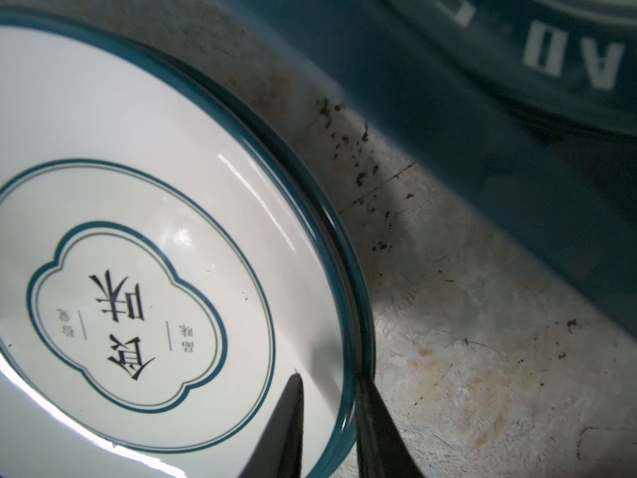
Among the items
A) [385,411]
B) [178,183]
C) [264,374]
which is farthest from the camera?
[264,374]

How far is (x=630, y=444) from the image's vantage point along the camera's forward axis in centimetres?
11.6

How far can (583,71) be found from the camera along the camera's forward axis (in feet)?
0.181

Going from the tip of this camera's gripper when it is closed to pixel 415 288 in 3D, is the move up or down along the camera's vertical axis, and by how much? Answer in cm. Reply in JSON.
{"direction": "up", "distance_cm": 3.0}

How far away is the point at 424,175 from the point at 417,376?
84 mm

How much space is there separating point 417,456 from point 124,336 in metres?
0.152

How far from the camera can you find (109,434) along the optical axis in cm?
14.5

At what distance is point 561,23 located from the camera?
58 millimetres

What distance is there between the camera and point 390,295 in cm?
11.1

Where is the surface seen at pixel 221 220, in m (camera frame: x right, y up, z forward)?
(-0.034, 0.006, 0.096)

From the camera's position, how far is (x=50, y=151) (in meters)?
0.097

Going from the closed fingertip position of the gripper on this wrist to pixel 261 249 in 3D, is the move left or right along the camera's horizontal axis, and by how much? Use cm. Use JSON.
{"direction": "left", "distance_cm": 2.2}

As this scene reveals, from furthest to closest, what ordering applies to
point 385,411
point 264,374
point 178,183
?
point 264,374 → point 178,183 → point 385,411

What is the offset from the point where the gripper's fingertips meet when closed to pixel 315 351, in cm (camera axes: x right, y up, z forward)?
(-0.3, 0.9, 0.8)

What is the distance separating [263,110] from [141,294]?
0.087m

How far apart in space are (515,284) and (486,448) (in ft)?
0.271

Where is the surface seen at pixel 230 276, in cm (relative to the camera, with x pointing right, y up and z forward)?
(-3.4, -1.4, 10.5)

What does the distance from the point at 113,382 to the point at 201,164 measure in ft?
0.383

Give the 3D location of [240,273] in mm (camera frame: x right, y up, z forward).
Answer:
(-29, -12, 103)

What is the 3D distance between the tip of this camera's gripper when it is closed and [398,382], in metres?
0.047

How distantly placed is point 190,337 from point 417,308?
98 millimetres

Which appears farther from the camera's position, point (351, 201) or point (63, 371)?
point (63, 371)

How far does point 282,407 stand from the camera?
0.076m

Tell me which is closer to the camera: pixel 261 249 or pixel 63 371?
pixel 261 249

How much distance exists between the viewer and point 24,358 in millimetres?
135

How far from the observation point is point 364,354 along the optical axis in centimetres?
9.6
